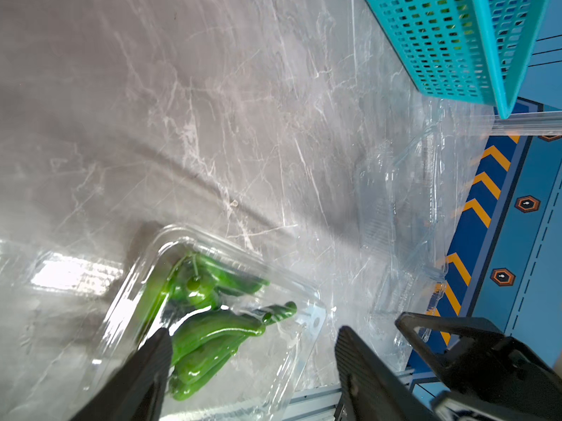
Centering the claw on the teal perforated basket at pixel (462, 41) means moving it 0.212 metres to the right and 0.119 metres up.
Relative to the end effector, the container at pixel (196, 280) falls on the left.
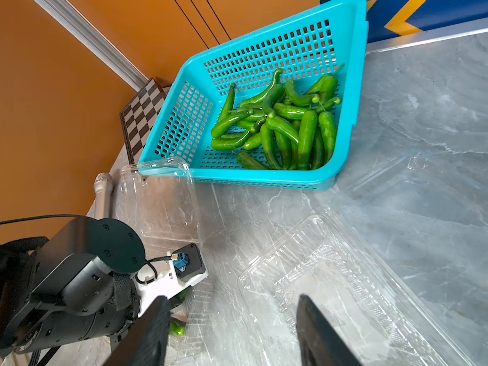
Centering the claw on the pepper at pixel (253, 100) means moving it 0.039 metres to the right and 0.003 metres up.
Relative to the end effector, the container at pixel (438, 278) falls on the right.
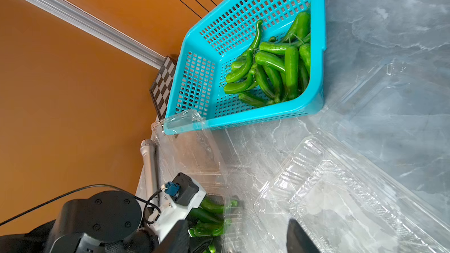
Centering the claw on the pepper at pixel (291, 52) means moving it 0.087 metres to the right and 0.042 metres up.
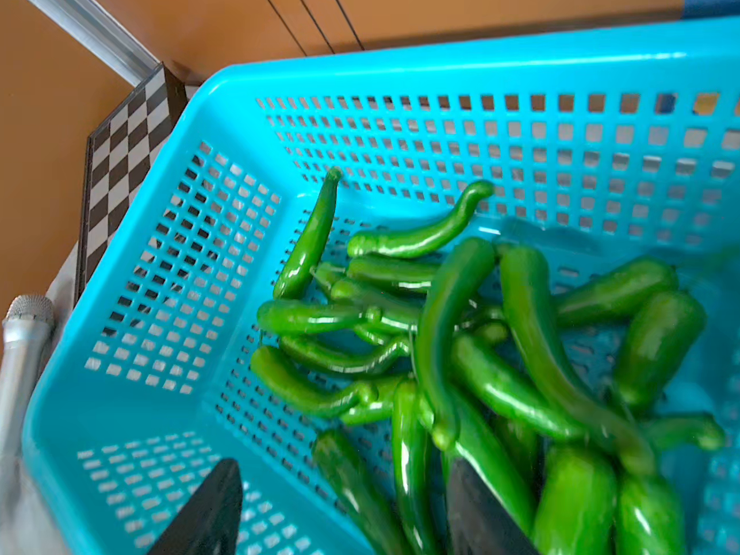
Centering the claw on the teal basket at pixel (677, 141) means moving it 0.127 metres to the right and 0.060 metres up.
